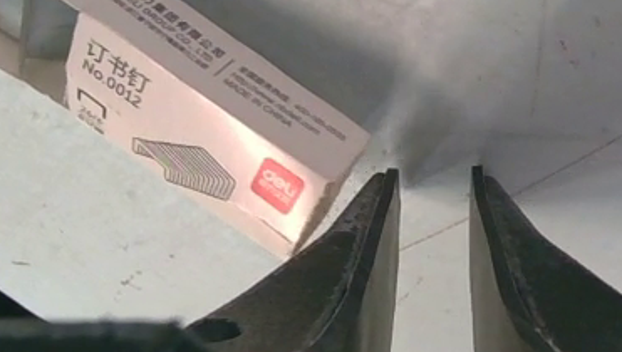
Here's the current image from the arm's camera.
estimated depth of the point at (118,284): 23.3 centimetres.
sensor-to-point at (616,215) distance: 13.8 centimetres.
the point at (2,272) to the point at (118,284) dist: 4.7 centimetres.
